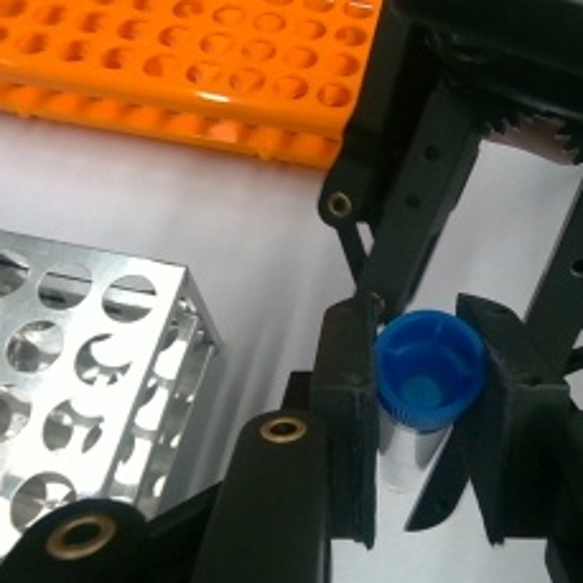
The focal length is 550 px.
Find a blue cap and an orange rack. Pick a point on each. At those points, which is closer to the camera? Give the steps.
Blue cap: pixel (428, 347), depth ~ 9.3 cm
Orange rack: pixel (227, 75), depth ~ 27.8 cm
Comparison: 9.3 < 27.8
Closer to the camera: blue cap
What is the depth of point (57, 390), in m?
0.178
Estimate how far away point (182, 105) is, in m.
0.277
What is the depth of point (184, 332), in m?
0.221
